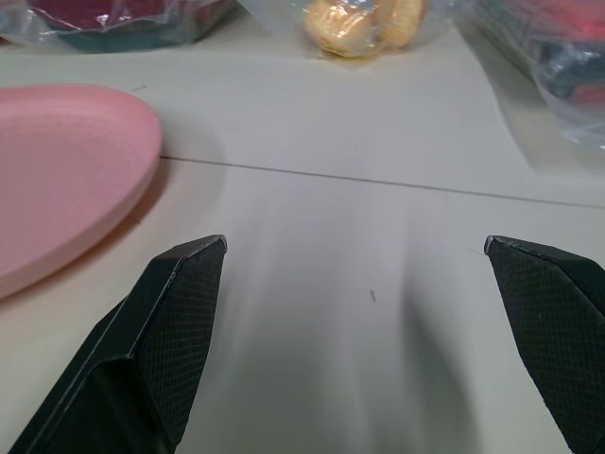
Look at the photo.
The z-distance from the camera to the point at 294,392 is 0.124 m.
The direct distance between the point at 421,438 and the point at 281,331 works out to 0.059 m.
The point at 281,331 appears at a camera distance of 0.142 m.
